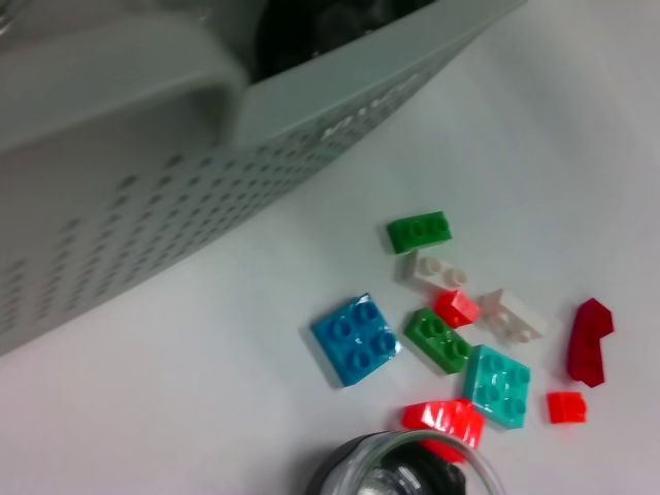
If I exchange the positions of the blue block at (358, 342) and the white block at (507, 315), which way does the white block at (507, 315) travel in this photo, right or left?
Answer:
left
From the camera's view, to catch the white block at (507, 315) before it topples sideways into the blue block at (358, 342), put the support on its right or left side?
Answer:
left
